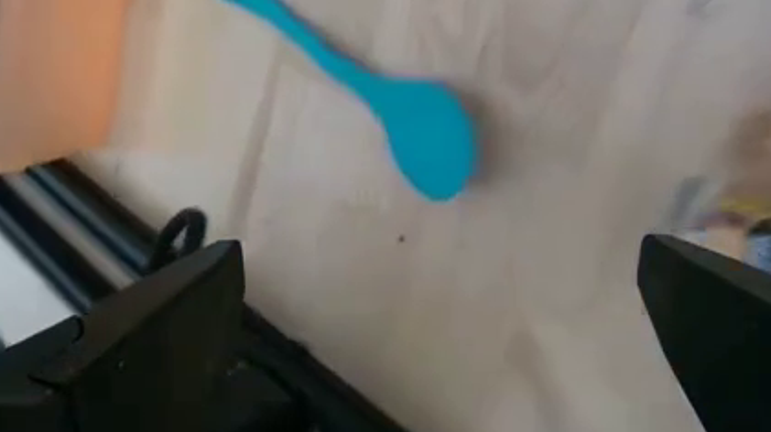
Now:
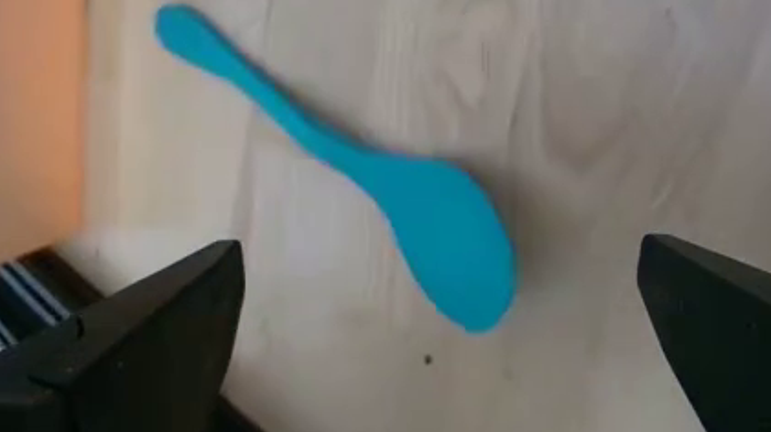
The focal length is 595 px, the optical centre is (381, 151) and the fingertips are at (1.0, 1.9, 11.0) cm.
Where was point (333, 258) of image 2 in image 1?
[335, 161]
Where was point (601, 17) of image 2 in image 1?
out of view
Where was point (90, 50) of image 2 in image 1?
out of view
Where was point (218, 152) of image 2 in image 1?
[245, 80]
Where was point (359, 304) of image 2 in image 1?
[351, 198]
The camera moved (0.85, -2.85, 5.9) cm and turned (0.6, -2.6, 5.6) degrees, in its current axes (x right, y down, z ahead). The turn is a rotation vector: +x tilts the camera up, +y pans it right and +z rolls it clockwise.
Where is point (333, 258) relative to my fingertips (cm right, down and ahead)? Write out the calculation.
Match in image 1: (335, 161)
Lens distortion: small
Without the rotation = (335, 161) rotated by (-0.6, 2.6, -5.6) degrees = (364, 170)
Shift in y = 170 - 258 = -88 px
Pixels from centre = 170 - 151 = 19 px
Depth = (focal length * move down - pixels from centre * move ahead) / shift = (595 * (-2.85) - 19 * 5.9) / (-88) = (-1695.75 - 112.1) / (-88) = -1807.85 / (-88) = 20.5 cm
Right of the camera = (x - centre x) * depth / focal length = (333 - 381) * 20.5 / 595 = -1.7 cm
Down from the camera = (y - centre y) * depth / focal length = (258 - 151) * 20.5 / 595 = 3.7 cm
Offset = (right, down, depth) - fingertips = (-1.7, 3.7, 20.5) - (1.0, 1.9, 11.0) = (-2.7, 1.8, 9.5) cm
Between the fingers? no
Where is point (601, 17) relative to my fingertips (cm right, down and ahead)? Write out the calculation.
Match in image 1: out of view, so can't triangulate
Estimated depth ≈ 13.5 cm
Right of the camera = (x - centre x) * depth / focal length = (601 - 381) * 13.5 / 595 = 5.0 cm
Down from the camera = (y - centre y) * depth / focal length = (17 - 151) * 13.5 / 595 = -3.0 cm
Offset = (right, down, depth) - fingertips = (5.0, -3.0, 13.5) - (1.0, 1.9, 11.0) = (4.0, -4.9, 2.5) cm
Between the fingers? no
